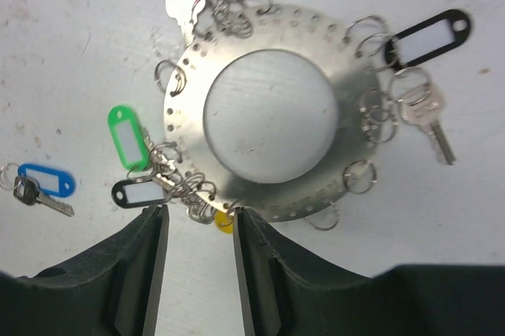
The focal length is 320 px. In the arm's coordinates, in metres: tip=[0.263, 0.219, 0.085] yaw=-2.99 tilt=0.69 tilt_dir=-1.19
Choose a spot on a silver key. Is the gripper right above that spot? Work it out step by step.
Silver key: at (423, 112)
Where the gripper would land: (222, 174)
Offset right in the picture: about 0.124 m
Offset up in the picture: about 0.044 m
Picture right, in the arm's axes = (cos(yaw), sin(yaw)) = (cos(-2.99), sin(-2.99)) = (-0.989, -0.151)
Picture up, in the arm's axes = (-sin(yaw), cos(yaw)) = (0.151, -0.989)
Move = offset right * picture right + offset up * picture up = 0.124 * (-0.989, -0.151) + 0.044 * (0.151, -0.989) = (-0.116, -0.062) m
New position = tip + move = (0.263, 0.219) + (-0.116, -0.062) = (0.147, 0.157) m
Distance to move = sqrt((-0.116)^2 + (-0.062)^2) = 0.132 m
Lined up (within 0.02 m)? 0.132 >= 0.02, so no
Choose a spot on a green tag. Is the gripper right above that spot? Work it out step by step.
Green tag: at (123, 124)
Where the gripper would land: (222, 174)
Offset right in the picture: about -0.072 m
Offset up in the picture: about 0.034 m
Picture right, in the arm's axes = (cos(yaw), sin(yaw)) = (cos(-2.99), sin(-2.99)) = (-0.989, -0.151)
Picture up, in the arm's axes = (-sin(yaw), cos(yaw)) = (0.151, -0.989)
Move = offset right * picture right + offset up * picture up = -0.072 * (-0.989, -0.151) + 0.034 * (0.151, -0.989) = (0.076, -0.023) m
New position = tip + move = (0.263, 0.219) + (0.076, -0.023) = (0.339, 0.196) m
Distance to move = sqrt(0.076^2 + (-0.023)^2) = 0.079 m
Lined up (within 0.02 m)? 0.079 >= 0.02, so no
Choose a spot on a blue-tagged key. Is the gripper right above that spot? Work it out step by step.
Blue-tagged key: at (56, 179)
Where the gripper would land: (222, 174)
Offset right in the picture: about -0.130 m
Offset up in the picture: about -0.009 m
Picture right, in the arm's axes = (cos(yaw), sin(yaw)) = (cos(-2.99), sin(-2.99)) = (-0.989, -0.151)
Picture up, in the arm's axes = (-sin(yaw), cos(yaw)) = (0.151, -0.989)
Move = offset right * picture right + offset up * picture up = -0.130 * (-0.989, -0.151) + (-0.009) * (0.151, -0.989) = (0.127, 0.029) m
New position = tip + move = (0.263, 0.219) + (0.127, 0.029) = (0.390, 0.248) m
Distance to move = sqrt(0.127^2 + 0.029^2) = 0.130 m
Lined up (within 0.02 m)? 0.130 >= 0.02, so no
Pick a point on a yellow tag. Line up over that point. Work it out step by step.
Yellow tag: at (224, 222)
Where the gripper would land: (222, 174)
Offset right in the picture: about 0.002 m
Offset up in the picture: about -0.035 m
Picture right, in the arm's axes = (cos(yaw), sin(yaw)) = (cos(-2.99), sin(-2.99)) = (-0.989, -0.151)
Picture up, in the arm's axes = (-sin(yaw), cos(yaw)) = (0.151, -0.989)
Move = offset right * picture right + offset up * picture up = 0.002 * (-0.989, -0.151) + (-0.035) * (0.151, -0.989) = (-0.007, 0.034) m
New position = tip + move = (0.263, 0.219) + (-0.007, 0.034) = (0.256, 0.253) m
Distance to move = sqrt((-0.007)^2 + 0.034^2) = 0.035 m
Lined up to begin with (within 0.02 m)? 0.035 >= 0.02, so no
